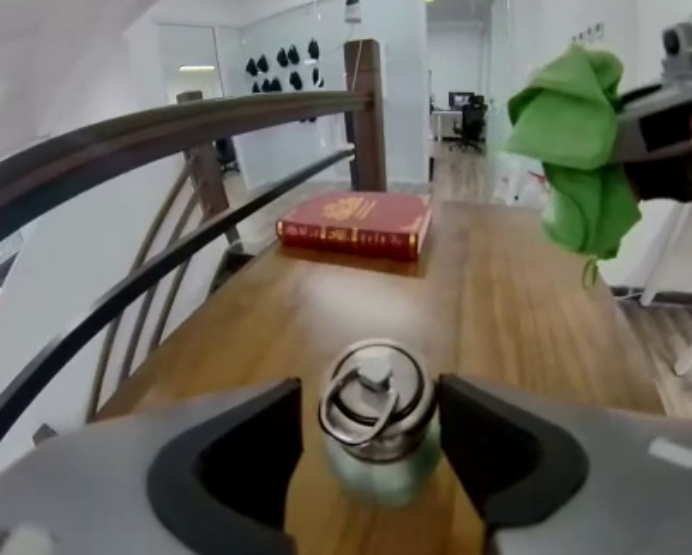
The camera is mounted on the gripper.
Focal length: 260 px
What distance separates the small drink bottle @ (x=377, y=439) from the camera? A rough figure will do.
Around 0.09 m.
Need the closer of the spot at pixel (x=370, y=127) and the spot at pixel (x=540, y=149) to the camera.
The spot at pixel (x=540, y=149) is nearer the lens.
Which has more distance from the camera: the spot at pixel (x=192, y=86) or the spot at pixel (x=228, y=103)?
That would be the spot at pixel (x=192, y=86).
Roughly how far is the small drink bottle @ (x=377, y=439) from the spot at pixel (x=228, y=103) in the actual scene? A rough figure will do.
0.56 m
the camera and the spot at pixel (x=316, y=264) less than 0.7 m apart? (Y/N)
Y
